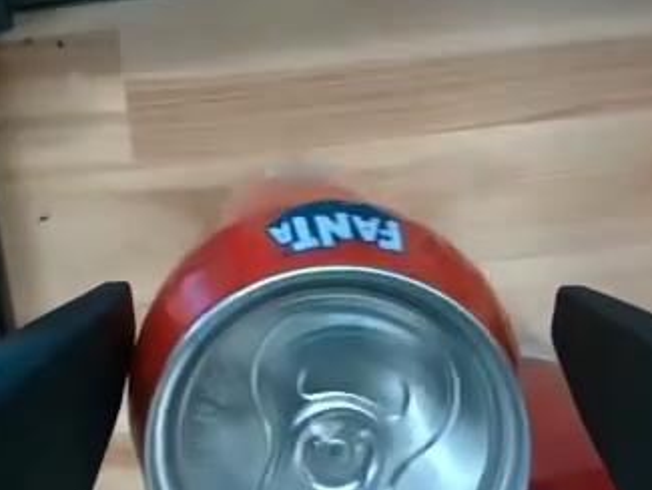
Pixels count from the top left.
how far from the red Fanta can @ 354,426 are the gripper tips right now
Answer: 2.3 centimetres.
